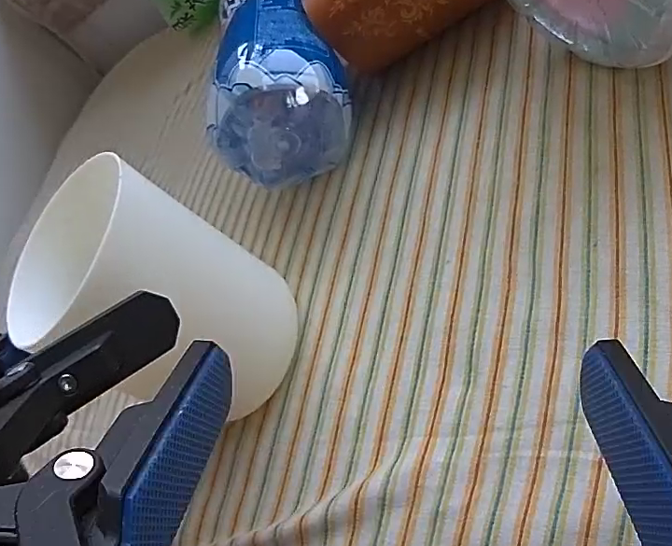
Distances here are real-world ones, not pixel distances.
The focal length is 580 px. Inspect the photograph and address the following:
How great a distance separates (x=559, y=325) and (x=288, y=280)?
119mm

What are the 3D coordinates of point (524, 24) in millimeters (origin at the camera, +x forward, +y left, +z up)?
(222, -80, 107)

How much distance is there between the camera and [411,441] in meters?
0.18

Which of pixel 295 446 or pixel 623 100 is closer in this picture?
pixel 623 100

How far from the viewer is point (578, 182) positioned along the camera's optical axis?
0.18 m

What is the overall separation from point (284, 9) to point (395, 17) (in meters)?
0.06

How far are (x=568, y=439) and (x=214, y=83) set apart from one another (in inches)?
7.54

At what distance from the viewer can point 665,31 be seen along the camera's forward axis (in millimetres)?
140

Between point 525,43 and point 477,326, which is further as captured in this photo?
point 525,43

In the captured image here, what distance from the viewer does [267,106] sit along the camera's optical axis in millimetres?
219

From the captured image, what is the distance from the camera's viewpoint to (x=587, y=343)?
6.02 inches

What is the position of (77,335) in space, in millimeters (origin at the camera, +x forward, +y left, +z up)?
(140, 68, -18)

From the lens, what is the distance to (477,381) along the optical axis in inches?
6.73

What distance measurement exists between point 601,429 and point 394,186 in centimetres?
14.9

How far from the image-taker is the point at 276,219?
0.872 ft

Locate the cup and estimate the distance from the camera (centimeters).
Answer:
(166,267), 17.4 centimeters

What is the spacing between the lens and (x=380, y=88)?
0.858 feet

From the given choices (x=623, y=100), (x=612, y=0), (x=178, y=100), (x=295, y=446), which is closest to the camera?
(x=612, y=0)
